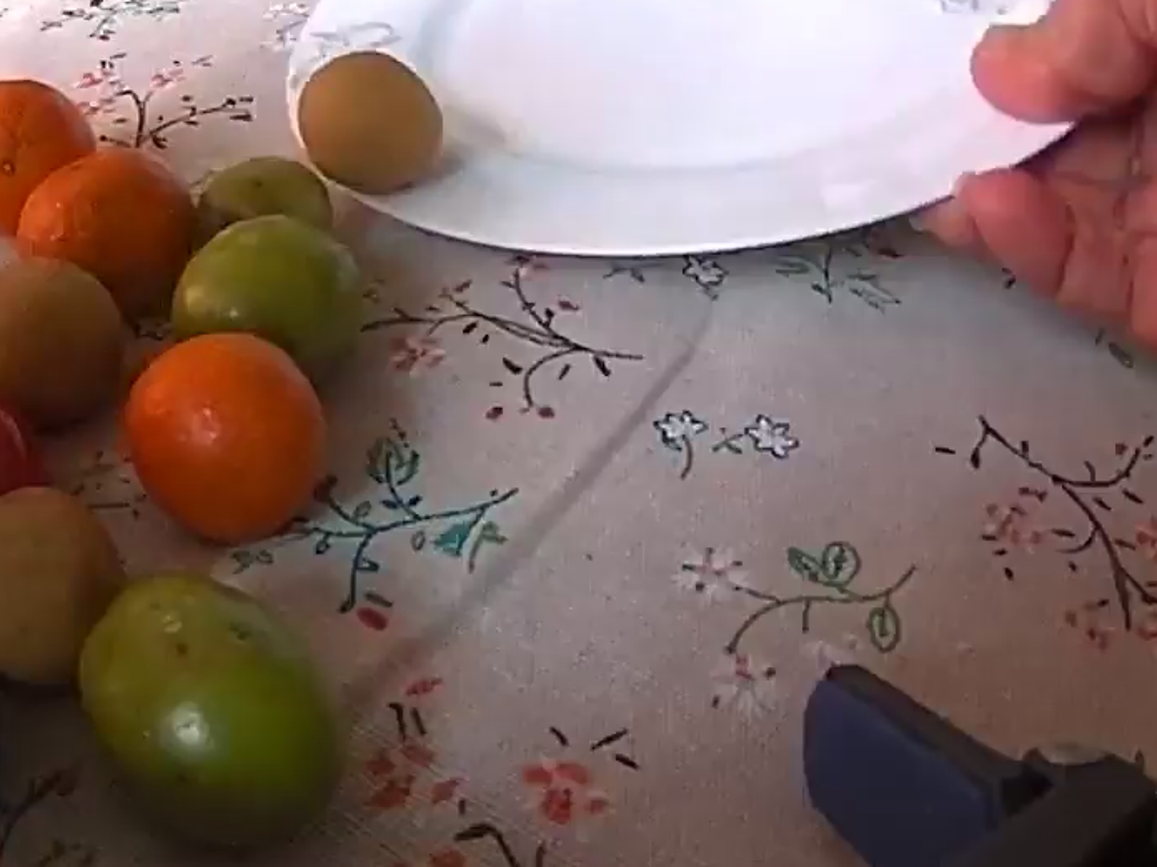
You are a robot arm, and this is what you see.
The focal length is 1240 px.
To move the green fruit at pixel [208, 708] toward the frame edge it is already nearest, should the wrist yaw left or right?

Right.

If the image were mistakenly rotated 180 degrees, which side of centre would the green fruit at pixel [208, 708] land on, right or left?

Right.

